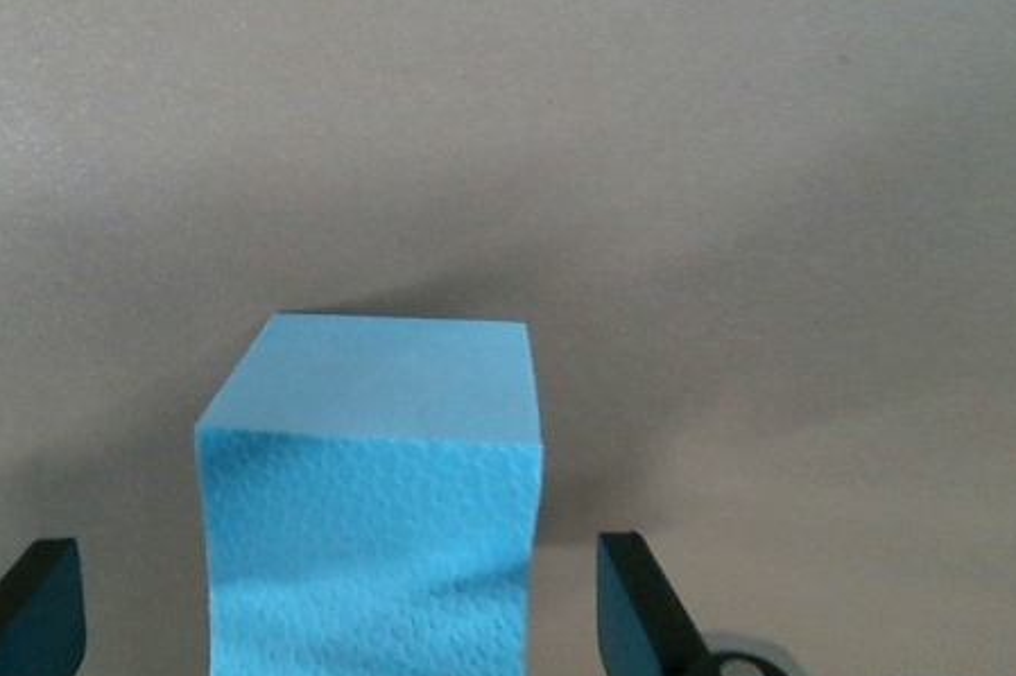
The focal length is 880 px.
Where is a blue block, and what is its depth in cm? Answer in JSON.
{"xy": [372, 455], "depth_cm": 13.8}
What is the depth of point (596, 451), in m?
0.20
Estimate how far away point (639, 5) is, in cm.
18.0
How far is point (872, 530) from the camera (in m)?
0.20
